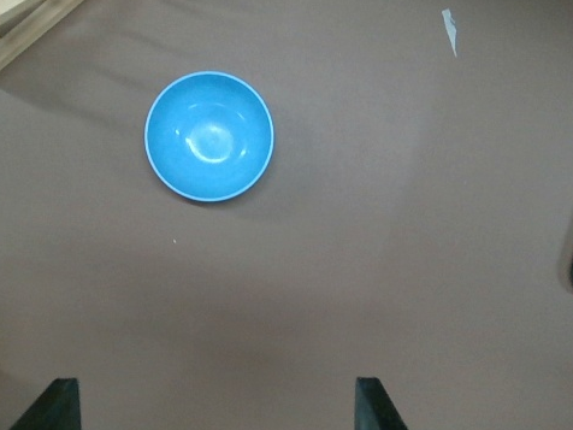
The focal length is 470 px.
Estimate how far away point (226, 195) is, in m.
0.51
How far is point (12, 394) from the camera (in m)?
0.56
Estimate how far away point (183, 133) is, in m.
0.52
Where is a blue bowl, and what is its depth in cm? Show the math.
Position in the image: (208, 124)
Endpoints: (209, 71), (209, 200)
Size in pixels = 200 - 71 = 129 px
Real size ≈ 13.6 cm
Depth = focal length · real size / size in pixels = 470 · 13.6 / 129 = 49.6 cm
